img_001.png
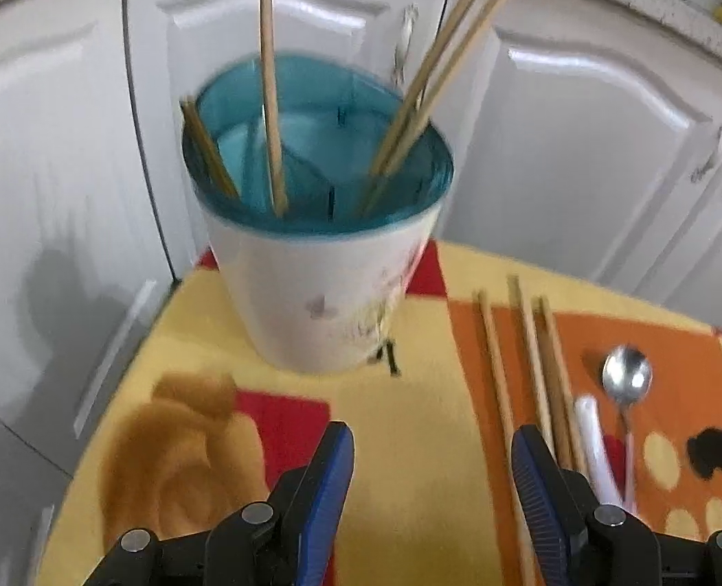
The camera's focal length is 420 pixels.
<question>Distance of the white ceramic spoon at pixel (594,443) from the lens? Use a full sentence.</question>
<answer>The range from the camera to the white ceramic spoon at pixel (594,443) is 20.5 centimetres.</answer>
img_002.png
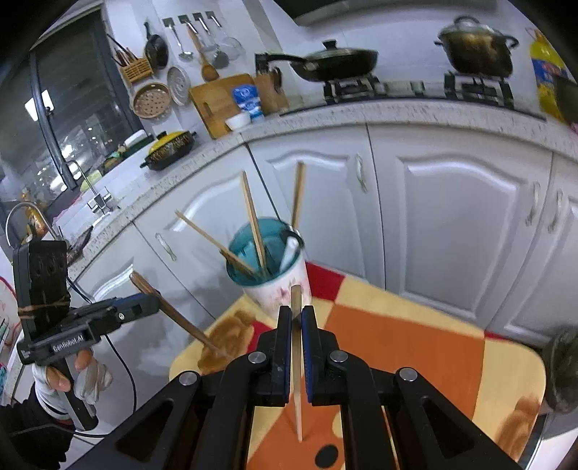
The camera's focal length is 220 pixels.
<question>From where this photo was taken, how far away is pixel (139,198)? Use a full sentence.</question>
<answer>From the viewpoint of this photo, pixel (139,198) is 48.4 centimetres away.</answer>
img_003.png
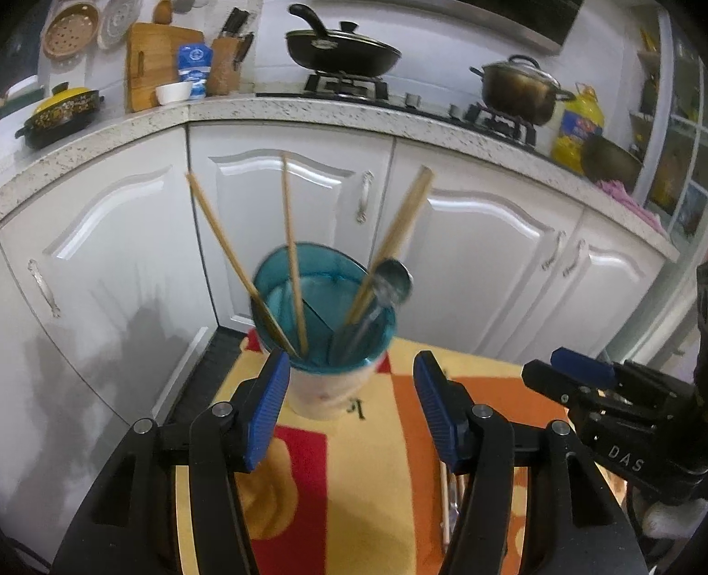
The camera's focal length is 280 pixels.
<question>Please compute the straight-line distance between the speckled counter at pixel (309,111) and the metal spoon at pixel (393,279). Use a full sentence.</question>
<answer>The direct distance between the speckled counter at pixel (309,111) and the metal spoon at pixel (393,279) works out to 37.5 centimetres.</answer>
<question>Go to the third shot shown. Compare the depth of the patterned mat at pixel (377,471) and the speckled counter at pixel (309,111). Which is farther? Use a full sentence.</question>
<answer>Seen from the camera, of the patterned mat at pixel (377,471) and the speckled counter at pixel (309,111) the further one is the speckled counter.</answer>
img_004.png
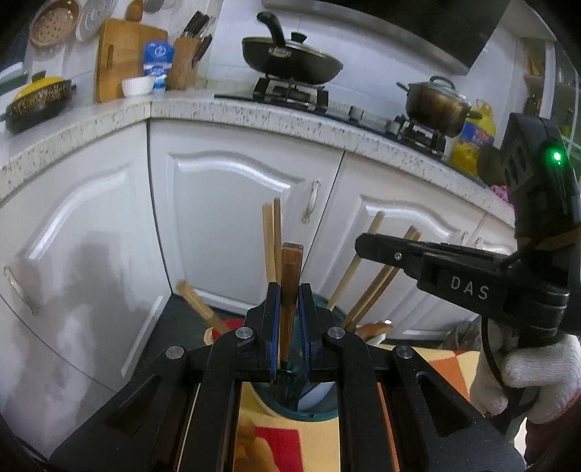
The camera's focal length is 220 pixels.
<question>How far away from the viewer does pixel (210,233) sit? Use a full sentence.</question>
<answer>The range from the camera to pixel (210,233) is 58.3 centimetres.</answer>
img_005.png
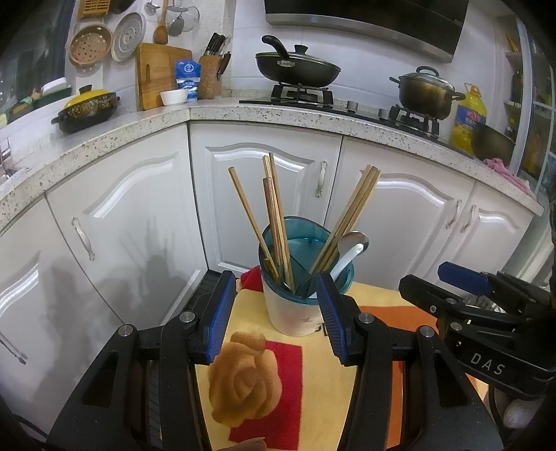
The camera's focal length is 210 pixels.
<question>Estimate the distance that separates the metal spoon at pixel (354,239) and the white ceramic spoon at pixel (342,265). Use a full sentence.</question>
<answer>Measured point to point, the metal spoon at pixel (354,239) and the white ceramic spoon at pixel (342,265) are 3.8 centimetres apart.</answer>
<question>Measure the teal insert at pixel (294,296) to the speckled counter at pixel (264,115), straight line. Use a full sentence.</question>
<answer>The real-world distance between the teal insert at pixel (294,296) and the speckled counter at pixel (264,115) is approximately 44.2 centimetres.</answer>
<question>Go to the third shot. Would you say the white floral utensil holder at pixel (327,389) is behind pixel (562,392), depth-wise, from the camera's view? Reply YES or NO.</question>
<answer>YES</answer>
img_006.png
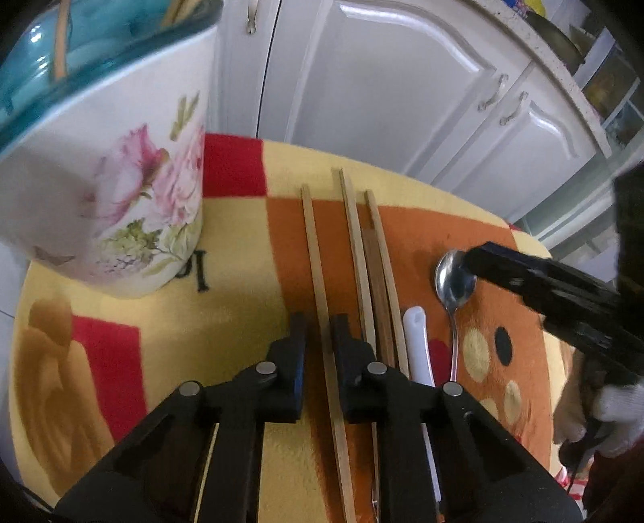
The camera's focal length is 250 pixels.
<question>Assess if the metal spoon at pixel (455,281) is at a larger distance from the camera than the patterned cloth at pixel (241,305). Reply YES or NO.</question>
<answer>YES</answer>
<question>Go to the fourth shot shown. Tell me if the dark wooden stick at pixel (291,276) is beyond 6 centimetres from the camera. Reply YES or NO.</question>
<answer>YES</answer>
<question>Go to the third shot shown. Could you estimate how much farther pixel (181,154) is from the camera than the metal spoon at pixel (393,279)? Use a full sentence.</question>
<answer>The distance from the camera to pixel (181,154) minus the distance to the metal spoon at pixel (393,279) comes out to 26.0 centimetres.</answer>
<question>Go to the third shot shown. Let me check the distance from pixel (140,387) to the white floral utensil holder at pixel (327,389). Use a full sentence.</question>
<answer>Pixel (140,387) and the white floral utensil holder at pixel (327,389) are 57.3 centimetres apart.</answer>
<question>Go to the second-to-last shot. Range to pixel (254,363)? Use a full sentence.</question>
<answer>Pixel (254,363) lies at roughly 25.5 centimetres from the camera.</answer>
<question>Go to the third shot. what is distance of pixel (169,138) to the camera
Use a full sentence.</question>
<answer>Pixel (169,138) appears at a camera distance of 42.5 centimetres.</answer>
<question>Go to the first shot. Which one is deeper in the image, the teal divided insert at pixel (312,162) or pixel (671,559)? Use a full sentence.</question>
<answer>Depth comparison of pixel (671,559) and the teal divided insert at pixel (312,162): the farther is the teal divided insert at pixel (312,162).</answer>
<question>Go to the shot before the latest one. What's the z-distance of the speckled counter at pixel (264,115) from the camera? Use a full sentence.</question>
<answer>The camera sees the speckled counter at pixel (264,115) at a depth of 48.2 centimetres.</answer>
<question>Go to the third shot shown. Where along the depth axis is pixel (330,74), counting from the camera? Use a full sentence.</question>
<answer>The camera sees pixel (330,74) at a depth of 58.9 centimetres.</answer>
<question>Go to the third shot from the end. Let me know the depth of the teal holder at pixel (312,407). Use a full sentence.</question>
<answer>From where the picture was taken, the teal holder at pixel (312,407) is about 16.1 centimetres away.</answer>
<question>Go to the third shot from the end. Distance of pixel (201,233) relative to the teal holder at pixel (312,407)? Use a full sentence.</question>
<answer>Measured in 3D, the distance from the teal holder at pixel (312,407) to pixel (201,233) is 52.6 centimetres.</answer>
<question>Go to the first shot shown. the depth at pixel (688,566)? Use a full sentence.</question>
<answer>The distance between the lens and pixel (688,566) is 5.0 centimetres.</answer>
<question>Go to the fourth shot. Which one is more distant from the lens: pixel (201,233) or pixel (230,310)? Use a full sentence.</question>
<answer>Checking pixel (201,233) against pixel (230,310), the farther from the camera turns out to be pixel (230,310).</answer>
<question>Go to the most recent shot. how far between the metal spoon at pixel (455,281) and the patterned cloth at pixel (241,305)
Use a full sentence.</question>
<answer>The distance separating the metal spoon at pixel (455,281) and the patterned cloth at pixel (241,305) is roughly 13.6 centimetres.</answer>
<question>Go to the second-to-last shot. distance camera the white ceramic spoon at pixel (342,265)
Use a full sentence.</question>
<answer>From the lens, the white ceramic spoon at pixel (342,265) is about 26.1 centimetres away.</answer>
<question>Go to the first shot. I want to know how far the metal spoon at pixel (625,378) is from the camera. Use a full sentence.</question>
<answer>Looking through the camera, the metal spoon at pixel (625,378) is about 23.1 centimetres away.</answer>
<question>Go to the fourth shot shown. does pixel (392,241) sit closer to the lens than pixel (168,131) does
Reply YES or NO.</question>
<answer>YES</answer>
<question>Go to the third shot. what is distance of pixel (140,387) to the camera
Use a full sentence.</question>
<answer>The scene depth at pixel (140,387) is 48.7 centimetres.</answer>
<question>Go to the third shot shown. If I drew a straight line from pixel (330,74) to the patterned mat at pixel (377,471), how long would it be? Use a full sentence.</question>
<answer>The distance of pixel (330,74) from the patterned mat at pixel (377,471) is about 83.3 centimetres.</answer>
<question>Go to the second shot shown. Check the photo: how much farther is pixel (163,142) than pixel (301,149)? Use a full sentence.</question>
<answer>Relative to pixel (301,149), pixel (163,142) is further back by 16.0 centimetres.</answer>
